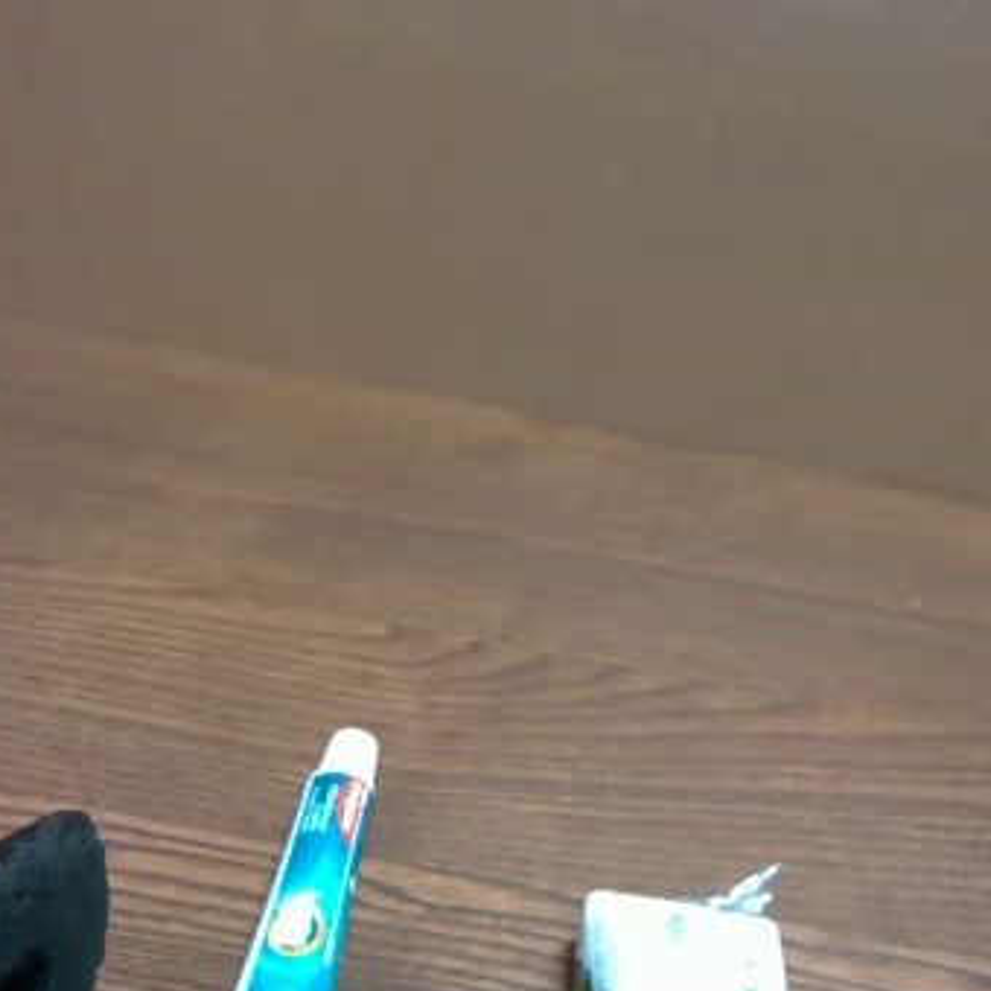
Quick sanity check: is the toothpaste tube located at column 301, row 986 closer than 13 in to the end effector tips?
Answer: yes
